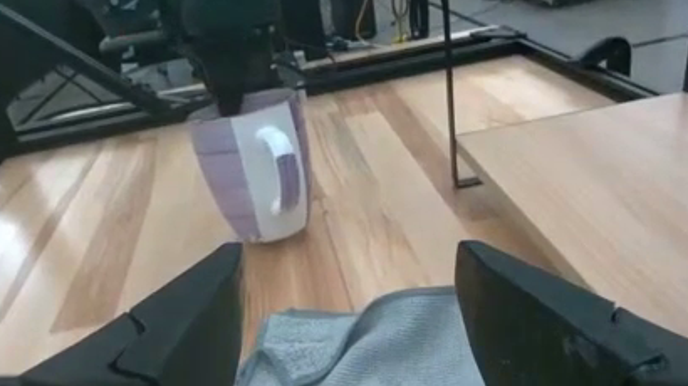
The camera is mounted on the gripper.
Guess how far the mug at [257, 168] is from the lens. 379 mm.
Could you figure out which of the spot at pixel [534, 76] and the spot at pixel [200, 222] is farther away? The spot at pixel [534, 76].
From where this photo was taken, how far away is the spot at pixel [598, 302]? 81 mm.
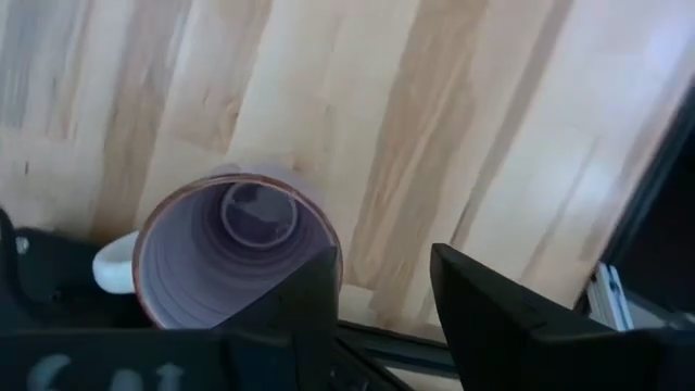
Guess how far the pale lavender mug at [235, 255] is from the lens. 212 mm.
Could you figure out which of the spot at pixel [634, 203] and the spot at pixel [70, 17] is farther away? The spot at pixel [634, 203].
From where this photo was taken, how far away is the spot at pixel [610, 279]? 307 mm.
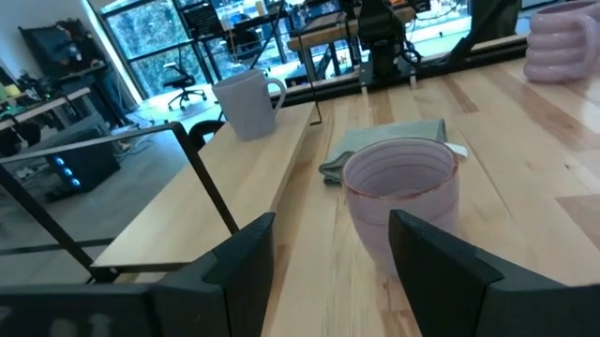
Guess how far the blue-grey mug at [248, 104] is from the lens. 483 mm.
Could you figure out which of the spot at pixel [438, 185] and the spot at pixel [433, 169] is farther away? The spot at pixel [433, 169].
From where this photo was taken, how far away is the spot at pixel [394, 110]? 574 mm.
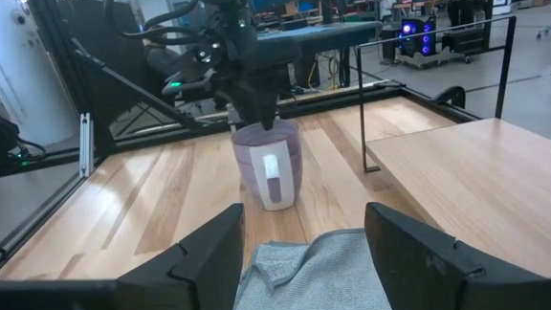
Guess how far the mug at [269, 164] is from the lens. 361 mm.
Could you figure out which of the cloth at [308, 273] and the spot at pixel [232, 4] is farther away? The spot at pixel [232, 4].
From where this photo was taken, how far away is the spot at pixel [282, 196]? 395 mm.
